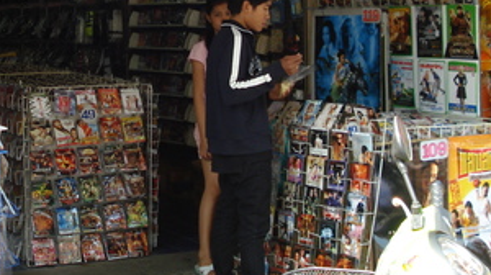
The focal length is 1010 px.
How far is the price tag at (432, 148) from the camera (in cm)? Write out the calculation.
Endpoints: (418, 150), (448, 150)
Actual size ~ 16.5 cm
Apparent size = 448 - 418 = 30 px
Distance = focal length * actual size / apparent size = 1010 * 16.5 / 30 = 555.5 cm
